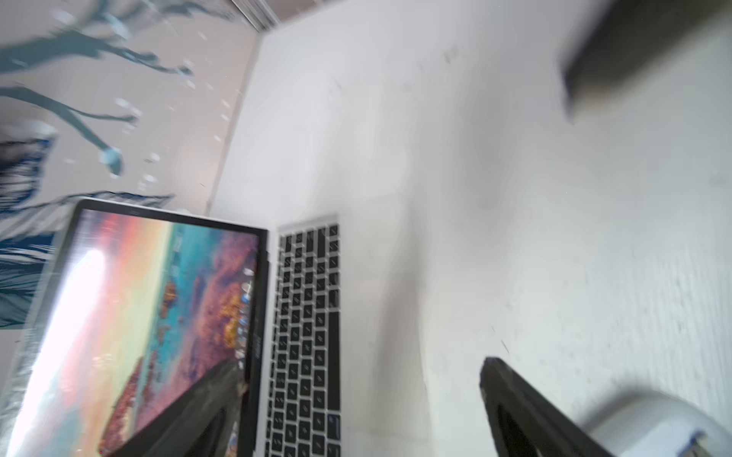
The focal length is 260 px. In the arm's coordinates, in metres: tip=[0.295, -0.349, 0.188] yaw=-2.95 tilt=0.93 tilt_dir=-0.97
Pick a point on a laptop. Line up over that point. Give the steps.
Laptop: at (141, 367)
Where the gripper would land: (451, 341)
Gap right in the picture ≈ -0.277 m
Gap up in the picture ≈ -0.022 m
Picture right, in the arm's axes = (cos(yaw), sin(yaw)) = (cos(-2.95), sin(-2.95)) = (-0.982, -0.190)
Picture up, in the arm's axes = (-sin(yaw), cos(yaw)) = (0.190, -0.982)
Move = gap right × picture right + gap up × picture up = -0.277 × (-0.982, -0.190) + (-0.022) × (0.190, -0.982) = (0.268, 0.074) m
Target = tip + move = (0.295, -0.349) + (0.268, 0.074) = (0.563, -0.275) m
Length of the move = √(0.268² + 0.074²) = 0.278 m
Lined up before moving (within 0.02 m)? 0.278 ≥ 0.02, so no
